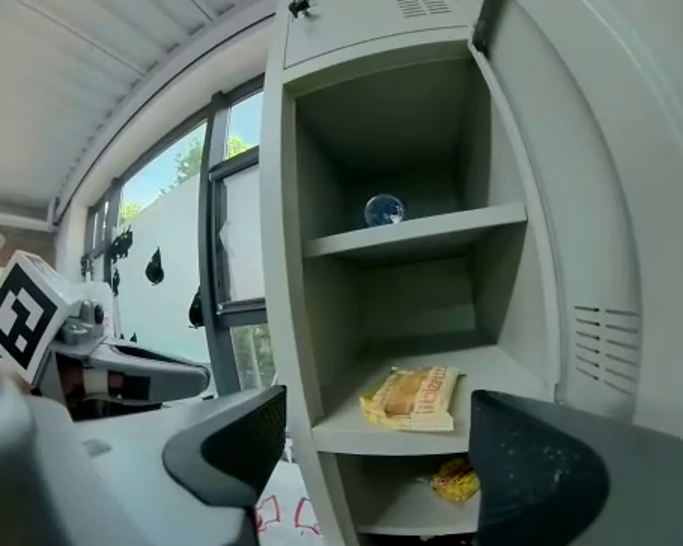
A string stretched from point <432, 197> to point <432, 295> would measure 260 millimeters.
A string stretched from point <300, 273> to point <333, 400> would measure 173 millimeters.
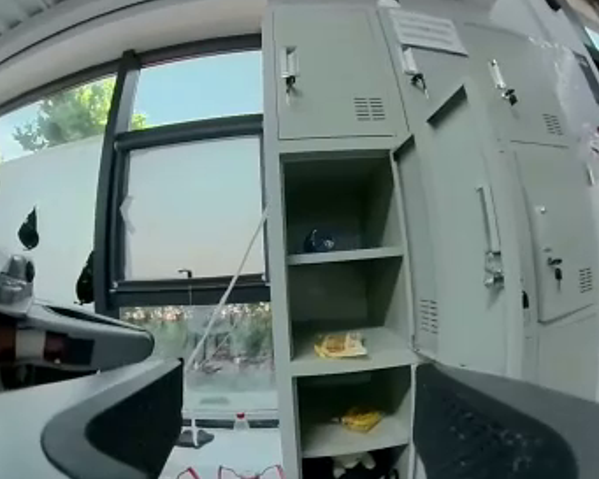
A string stretched from point <376, 455> to point <220, 283> would measure 913 millimeters.
A string stretched from point <157, 388> to point <234, 42> would measure 1842 millimeters.
